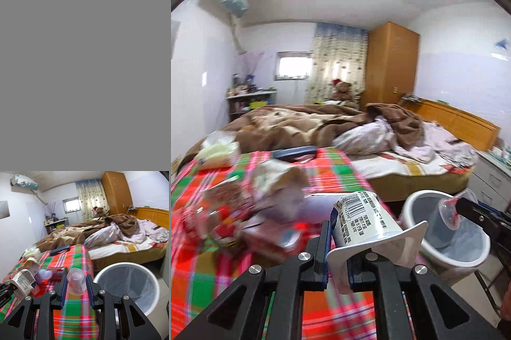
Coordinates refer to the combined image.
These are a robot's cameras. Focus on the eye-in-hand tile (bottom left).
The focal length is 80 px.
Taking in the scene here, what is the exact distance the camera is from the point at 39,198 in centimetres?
182.2

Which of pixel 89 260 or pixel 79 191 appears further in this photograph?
pixel 79 191

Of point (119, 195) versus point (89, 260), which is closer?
point (89, 260)

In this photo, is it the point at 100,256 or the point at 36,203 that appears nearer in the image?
the point at 100,256

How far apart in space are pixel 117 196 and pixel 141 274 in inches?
83.03

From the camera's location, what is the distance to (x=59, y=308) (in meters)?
0.061

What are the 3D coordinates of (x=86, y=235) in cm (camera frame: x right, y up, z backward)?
(1.7, 18.4, -73.3)

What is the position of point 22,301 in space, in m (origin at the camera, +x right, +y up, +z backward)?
(-0.057, -0.044, -0.049)

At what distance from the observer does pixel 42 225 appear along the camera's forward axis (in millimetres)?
2105

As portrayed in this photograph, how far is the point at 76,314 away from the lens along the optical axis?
168 millimetres

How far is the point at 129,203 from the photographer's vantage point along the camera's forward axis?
1553 mm

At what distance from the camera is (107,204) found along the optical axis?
2.163 meters

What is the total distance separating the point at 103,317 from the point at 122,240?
2.890 ft

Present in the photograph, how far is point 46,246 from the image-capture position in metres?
0.697

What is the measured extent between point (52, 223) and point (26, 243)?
3.943 feet

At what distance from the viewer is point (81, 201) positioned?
219.8 centimetres

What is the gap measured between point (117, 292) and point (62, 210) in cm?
285.0
